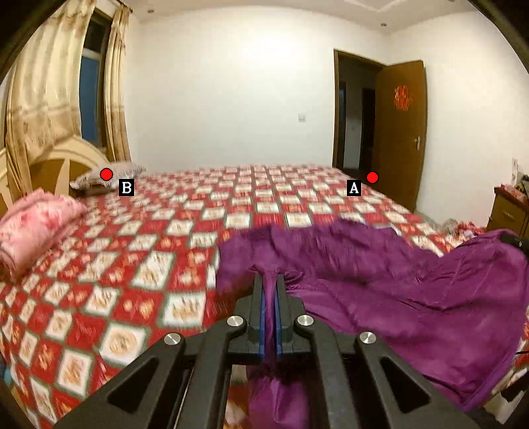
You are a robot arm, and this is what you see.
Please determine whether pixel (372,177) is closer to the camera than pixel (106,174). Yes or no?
no
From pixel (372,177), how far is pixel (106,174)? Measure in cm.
The distance is about 332.0cm.
